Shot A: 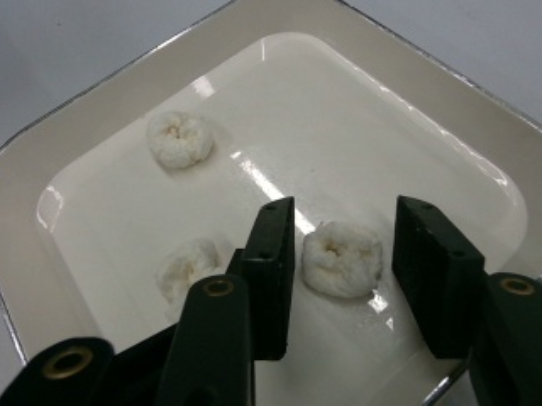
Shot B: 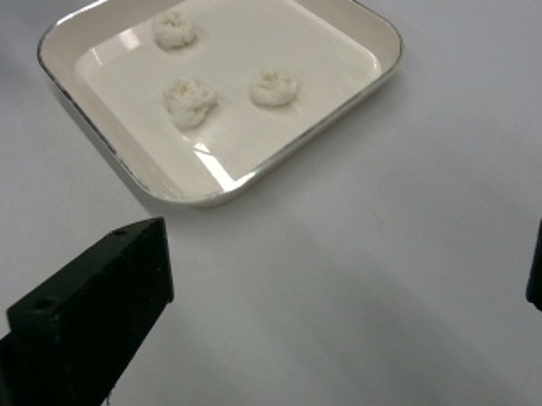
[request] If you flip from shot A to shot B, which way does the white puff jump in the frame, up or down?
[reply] Up
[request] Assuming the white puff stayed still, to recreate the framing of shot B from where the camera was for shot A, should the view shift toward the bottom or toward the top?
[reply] Toward the bottom
